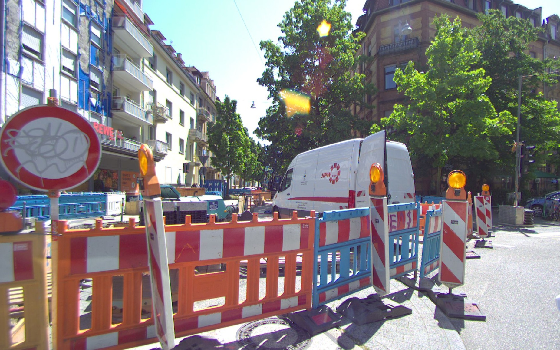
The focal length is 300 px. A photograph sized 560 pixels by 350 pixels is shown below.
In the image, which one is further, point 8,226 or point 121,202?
point 121,202

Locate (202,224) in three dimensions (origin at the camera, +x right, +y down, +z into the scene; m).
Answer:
(-1.34, 0.82, 5.18)

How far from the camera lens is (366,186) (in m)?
6.57

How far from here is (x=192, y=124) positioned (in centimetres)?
4140

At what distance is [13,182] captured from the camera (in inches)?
503

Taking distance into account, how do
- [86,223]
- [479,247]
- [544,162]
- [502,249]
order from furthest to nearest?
[544,162] > [86,223] > [479,247] > [502,249]

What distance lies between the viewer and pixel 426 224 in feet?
14.7

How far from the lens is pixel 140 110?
23.4 m

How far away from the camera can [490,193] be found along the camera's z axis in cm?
2105

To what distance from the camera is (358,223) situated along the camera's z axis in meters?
3.73

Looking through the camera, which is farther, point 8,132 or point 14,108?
point 14,108

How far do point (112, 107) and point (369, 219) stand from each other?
21.4m

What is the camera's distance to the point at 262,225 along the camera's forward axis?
37.1ft

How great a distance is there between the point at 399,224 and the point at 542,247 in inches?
226

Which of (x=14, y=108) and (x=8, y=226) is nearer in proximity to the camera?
(x=8, y=226)

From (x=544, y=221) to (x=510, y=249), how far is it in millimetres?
8984

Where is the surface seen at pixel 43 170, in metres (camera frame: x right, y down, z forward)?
(-1.62, -0.03, 2.06)

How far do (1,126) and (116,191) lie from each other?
569 inches

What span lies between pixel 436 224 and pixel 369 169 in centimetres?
194

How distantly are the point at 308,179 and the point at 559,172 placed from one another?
3740cm

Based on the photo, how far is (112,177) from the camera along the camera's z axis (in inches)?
89.2

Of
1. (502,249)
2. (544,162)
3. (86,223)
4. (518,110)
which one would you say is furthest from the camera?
(544,162)

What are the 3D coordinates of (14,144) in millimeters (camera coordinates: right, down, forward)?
(-11520, -1275, 13013)
